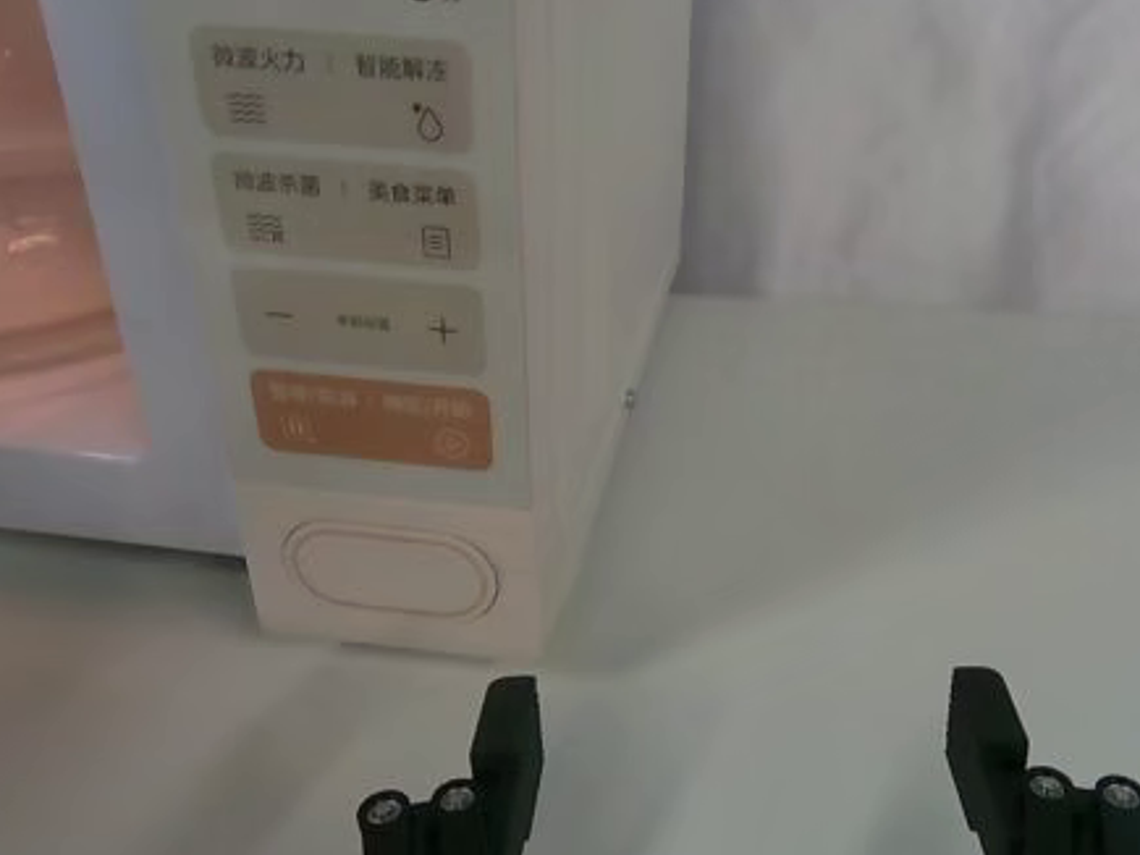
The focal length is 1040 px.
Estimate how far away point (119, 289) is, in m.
0.239
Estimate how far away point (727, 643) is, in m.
0.311
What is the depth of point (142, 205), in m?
0.227
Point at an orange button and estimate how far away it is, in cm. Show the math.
Location: (339, 418)
Edge pixels: (254, 410), (492, 432)
Span in pixels = √((492 − 254)² + (432 − 410)²) = 239 px
Real span ≈ 5.8 cm
Distance = focal length × real span / span in pixels = 1040 × 5.8 / 239 = 25.2 cm
